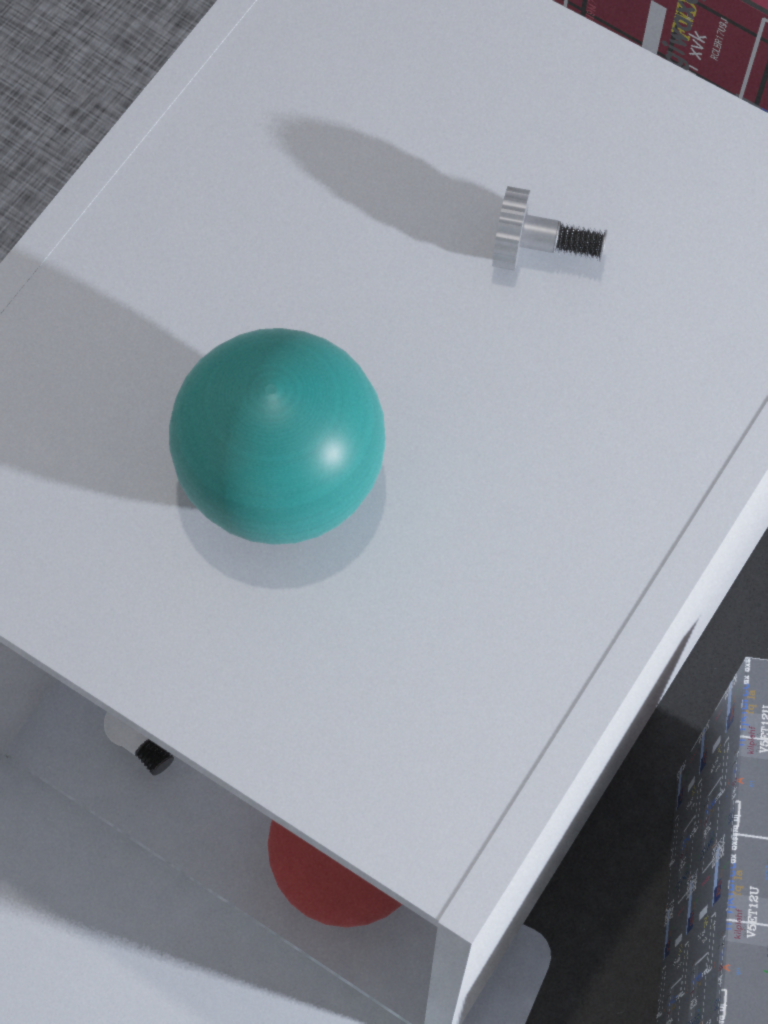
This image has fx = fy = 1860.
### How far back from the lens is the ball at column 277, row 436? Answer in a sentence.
The camera sees the ball at column 277, row 436 at a depth of 57.3 centimetres.

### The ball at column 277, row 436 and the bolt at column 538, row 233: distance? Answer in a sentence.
As the crow flies, the ball at column 277, row 436 to the bolt at column 538, row 233 is 14.0 centimetres.

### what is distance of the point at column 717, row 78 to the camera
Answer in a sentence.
Along the camera's viewing axis, the point at column 717, row 78 is 94.0 centimetres out.

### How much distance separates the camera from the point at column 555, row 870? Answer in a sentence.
The distance between the lens and the point at column 555, row 870 is 90.5 centimetres.

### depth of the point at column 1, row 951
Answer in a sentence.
The estimated depth of the point at column 1, row 951 from the camera is 89.6 centimetres.

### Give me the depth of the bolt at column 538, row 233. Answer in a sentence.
The depth of the bolt at column 538, row 233 is 65.4 centimetres.

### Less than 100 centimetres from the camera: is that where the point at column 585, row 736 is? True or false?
True

